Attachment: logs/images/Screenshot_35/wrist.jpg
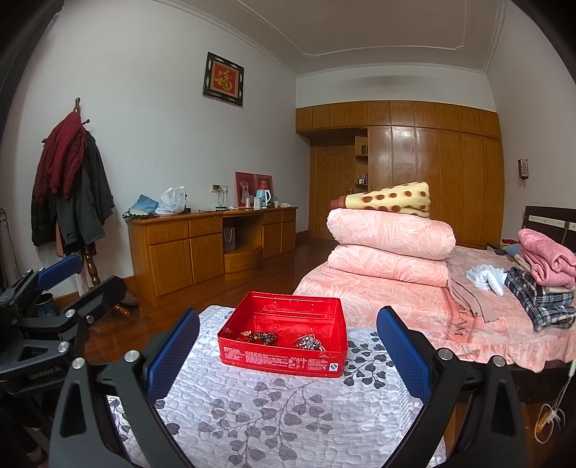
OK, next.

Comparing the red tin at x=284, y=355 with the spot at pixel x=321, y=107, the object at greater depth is the spot at pixel x=321, y=107.
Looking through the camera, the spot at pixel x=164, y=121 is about five feet away.
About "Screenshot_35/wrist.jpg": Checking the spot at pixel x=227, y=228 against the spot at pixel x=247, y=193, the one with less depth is the spot at pixel x=227, y=228.
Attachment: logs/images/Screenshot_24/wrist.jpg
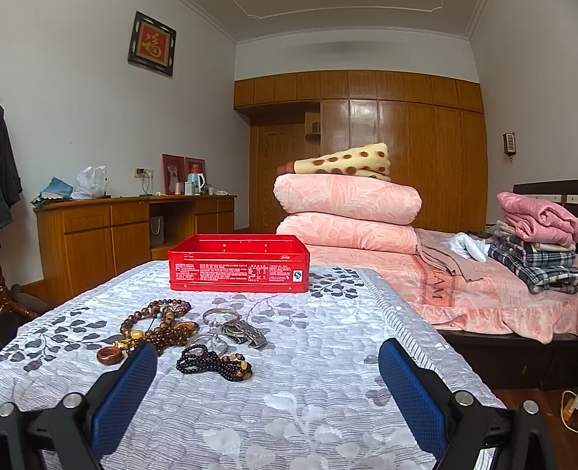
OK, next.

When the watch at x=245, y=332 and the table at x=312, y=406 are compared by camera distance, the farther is the watch.
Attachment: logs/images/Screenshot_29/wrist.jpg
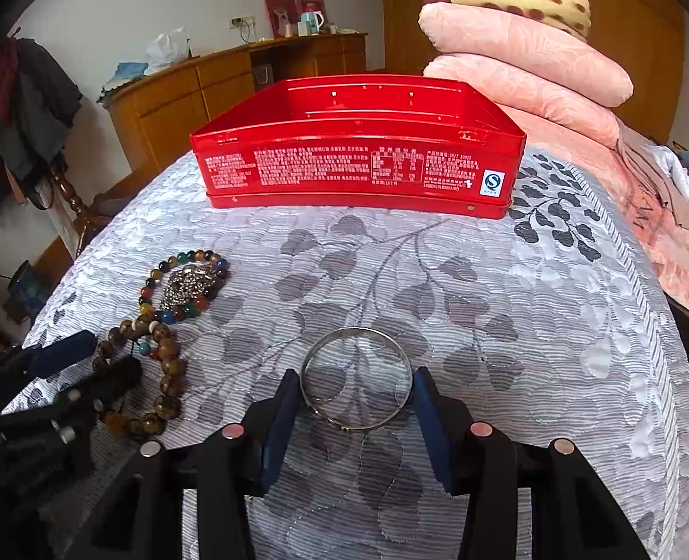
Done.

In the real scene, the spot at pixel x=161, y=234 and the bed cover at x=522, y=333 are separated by one foot, point to point.
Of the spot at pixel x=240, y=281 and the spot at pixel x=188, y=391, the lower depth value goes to the spot at pixel x=188, y=391.
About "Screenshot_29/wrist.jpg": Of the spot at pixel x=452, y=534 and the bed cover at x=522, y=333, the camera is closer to the spot at pixel x=452, y=534.
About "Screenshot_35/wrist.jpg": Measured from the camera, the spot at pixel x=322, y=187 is fourteen feet away.
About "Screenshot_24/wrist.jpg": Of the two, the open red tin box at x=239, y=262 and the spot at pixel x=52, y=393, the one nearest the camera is the spot at pixel x=52, y=393.
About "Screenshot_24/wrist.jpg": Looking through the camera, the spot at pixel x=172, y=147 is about nine feet away.
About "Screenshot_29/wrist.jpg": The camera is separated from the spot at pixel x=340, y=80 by one foot.
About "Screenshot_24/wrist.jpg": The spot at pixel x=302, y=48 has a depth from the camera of eleven feet.
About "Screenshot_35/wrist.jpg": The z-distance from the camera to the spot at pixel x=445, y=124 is eight feet.
